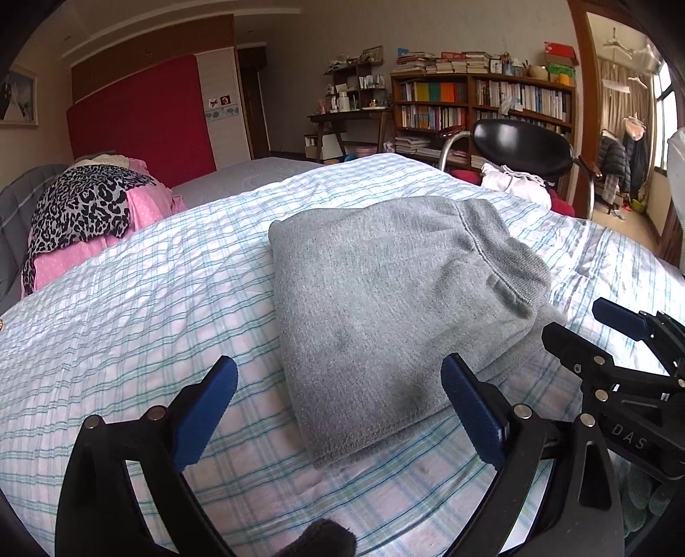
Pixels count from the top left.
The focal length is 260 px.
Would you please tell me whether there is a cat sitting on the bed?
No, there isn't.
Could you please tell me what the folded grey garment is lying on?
A plaid bedspread
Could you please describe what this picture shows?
A folded grey garment lies on a plaid-covered bed in front of dark gripper jaws with blue pads, with a black chair, shelves of books and a red panel in the background.
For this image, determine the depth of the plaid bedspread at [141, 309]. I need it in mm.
289 mm
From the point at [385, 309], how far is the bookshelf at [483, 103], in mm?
2097 mm
